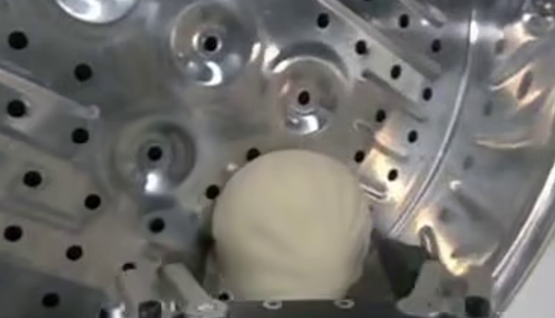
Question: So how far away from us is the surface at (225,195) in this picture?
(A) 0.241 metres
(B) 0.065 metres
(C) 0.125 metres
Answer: (A)

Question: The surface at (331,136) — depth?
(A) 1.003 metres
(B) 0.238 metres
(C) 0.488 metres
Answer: (B)

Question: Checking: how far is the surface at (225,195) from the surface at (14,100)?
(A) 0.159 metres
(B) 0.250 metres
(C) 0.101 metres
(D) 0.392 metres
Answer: (C)

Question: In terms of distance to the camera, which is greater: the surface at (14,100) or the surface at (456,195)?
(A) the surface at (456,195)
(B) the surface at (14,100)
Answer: (A)

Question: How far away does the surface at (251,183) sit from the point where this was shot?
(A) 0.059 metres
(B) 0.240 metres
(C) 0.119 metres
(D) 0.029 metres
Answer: (B)

